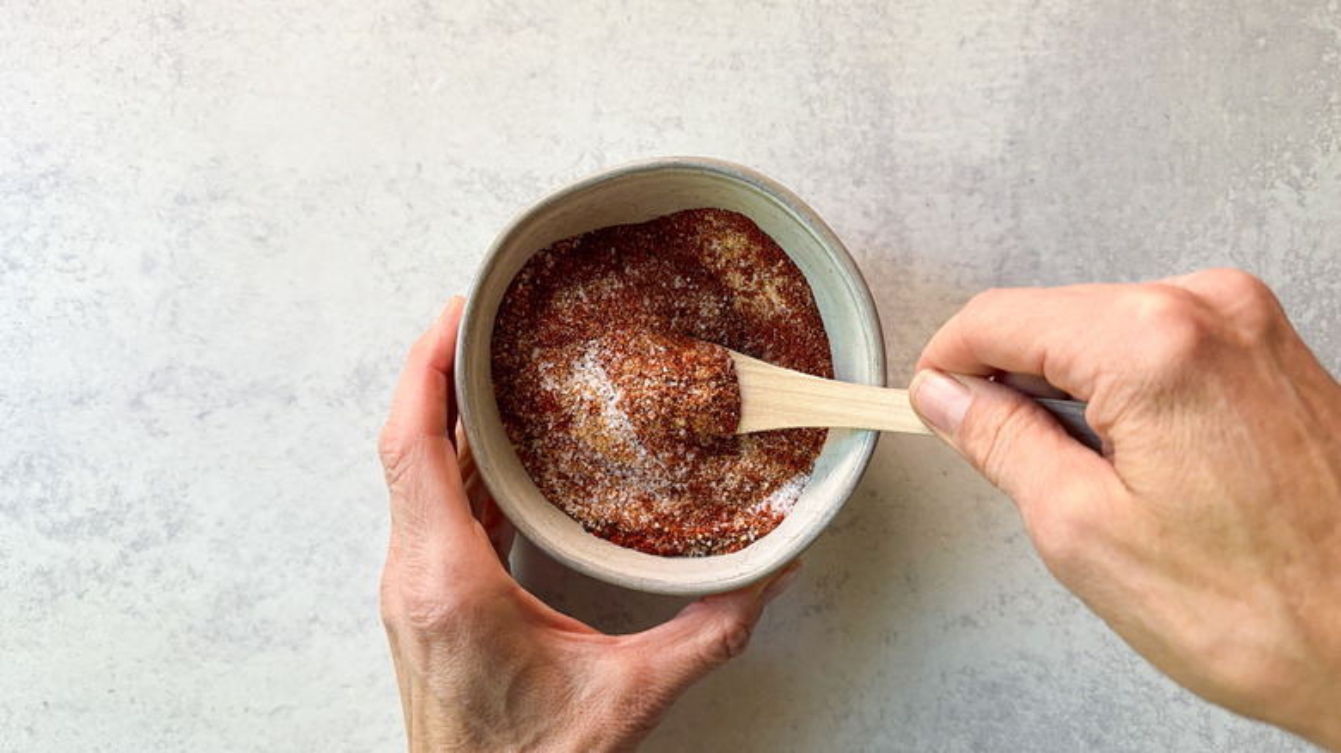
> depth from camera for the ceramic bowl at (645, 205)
About 36.6 centimeters.
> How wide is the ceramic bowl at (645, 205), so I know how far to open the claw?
I'd estimate 12.4 centimeters.
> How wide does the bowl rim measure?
Roughly 12.3 centimeters.
